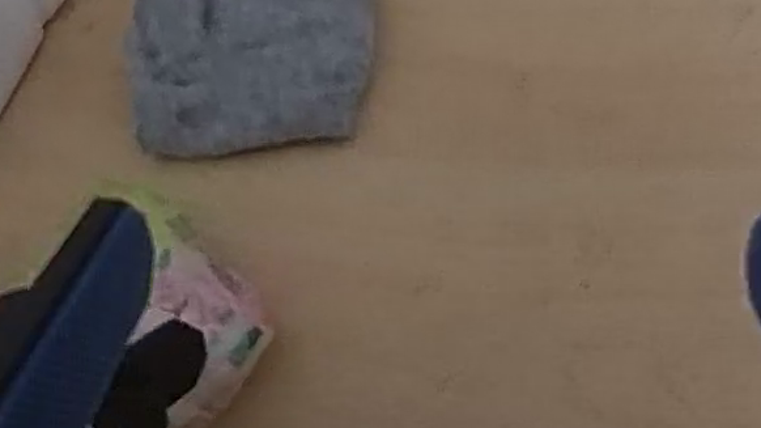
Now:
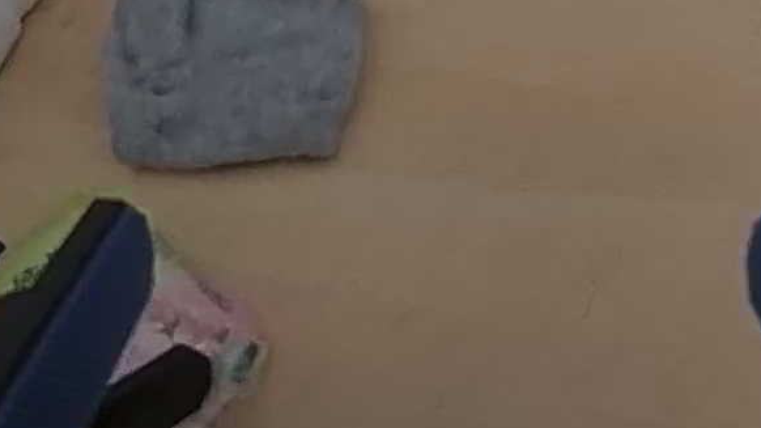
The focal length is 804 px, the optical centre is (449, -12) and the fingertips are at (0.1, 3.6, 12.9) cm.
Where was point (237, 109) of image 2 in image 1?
[256, 96]
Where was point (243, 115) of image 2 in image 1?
[262, 102]
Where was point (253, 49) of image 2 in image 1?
[269, 39]
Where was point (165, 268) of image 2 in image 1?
[178, 256]
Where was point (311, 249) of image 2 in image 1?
[328, 226]
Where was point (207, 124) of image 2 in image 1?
[227, 112]
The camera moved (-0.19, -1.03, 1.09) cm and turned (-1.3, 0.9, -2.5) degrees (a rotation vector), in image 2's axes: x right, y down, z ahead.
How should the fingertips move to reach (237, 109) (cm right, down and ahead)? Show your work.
In image 1: (256, 96)
Lens distortion: small
Without the rotation = (256, 96) rotated by (1.3, -0.9, 2.5) degrees = (239, 69)
Shift in y = 69 - 109 = -40 px
Pixels from centre = 69 - (-12) = 81 px
Depth = (focal length * move down - pixels from centre * move ahead) / shift = (804 * (-1.03) - 81 * 1.09) / (-40) = (-828.12 - 88.29) / (-40) = -916.41 / (-40) = 22.9 cm
Right of the camera ≈ -6.2 cm
Down from the camera ≈ 3.6 cm
Offset = (right, down, depth) - fingertips = (-6.2, 3.6, 22.9) - (0.1, 3.6, 12.9) = (-6.3, 0.0, 10.0) cm
Between the fingers? no
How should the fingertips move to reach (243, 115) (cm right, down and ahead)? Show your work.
In image 1: (262, 102)
Lens distortion: small
Without the rotation = (262, 102) rotated by (1.3, -0.9, 2.5) degrees = (245, 75)
Shift in y = 75 - 115 = -40 px
Pixels from centre = 75 - (-12) = 87 px
Depth = (focal length * move down - pixels from centre * move ahead) / shift = (804 * (-1.03) - 87 * 1.09) / (-40) = (-828.12 - 94.83) / (-40) = -922.95 / (-40) = 23.1 cm
Right of the camera ≈ -6.1 cm
Down from the camera ≈ 3.8 cm
Offset = (right, down, depth) - fingertips = (-6.1, 3.8, 23.1) - (0.1, 3.6, 12.9) = (-6.2, 0.2, 10.2) cm
Between the fingers? no
